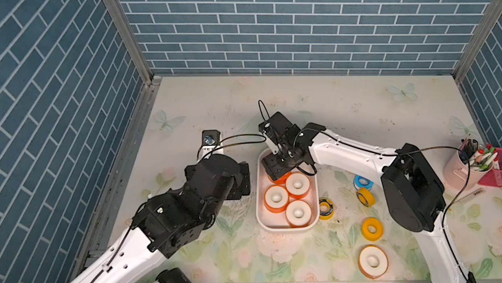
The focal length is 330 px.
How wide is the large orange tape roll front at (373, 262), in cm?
7.3
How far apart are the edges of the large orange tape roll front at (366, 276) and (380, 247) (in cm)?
7.6
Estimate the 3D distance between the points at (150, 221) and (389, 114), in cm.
85.7
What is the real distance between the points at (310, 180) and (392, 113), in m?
0.40
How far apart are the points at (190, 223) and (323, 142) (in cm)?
29.5
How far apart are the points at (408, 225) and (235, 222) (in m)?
0.49
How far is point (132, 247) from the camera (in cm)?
46.4
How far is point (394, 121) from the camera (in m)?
1.10
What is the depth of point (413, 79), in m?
1.26
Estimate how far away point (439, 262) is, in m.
0.61
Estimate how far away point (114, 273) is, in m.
0.44
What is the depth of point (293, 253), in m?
0.84
